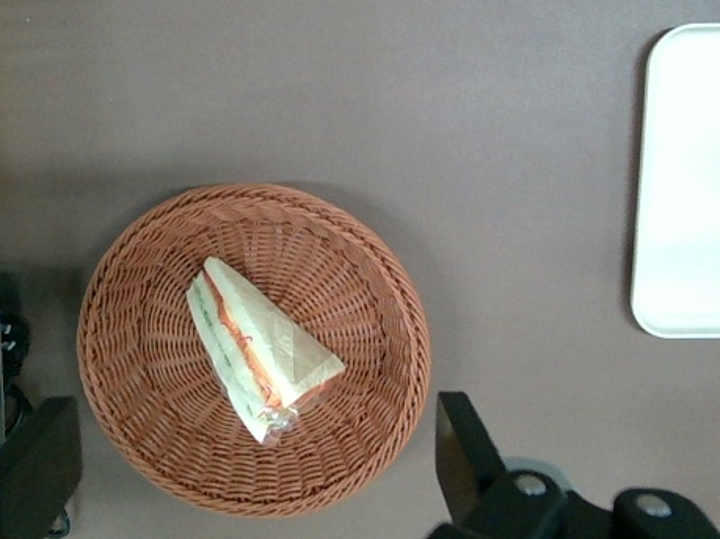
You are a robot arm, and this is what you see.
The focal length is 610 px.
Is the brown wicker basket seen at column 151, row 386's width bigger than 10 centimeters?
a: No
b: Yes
b
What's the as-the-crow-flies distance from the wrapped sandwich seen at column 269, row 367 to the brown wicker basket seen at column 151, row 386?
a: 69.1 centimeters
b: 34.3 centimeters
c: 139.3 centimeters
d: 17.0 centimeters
d
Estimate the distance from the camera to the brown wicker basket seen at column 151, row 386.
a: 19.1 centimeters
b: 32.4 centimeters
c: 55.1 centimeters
c
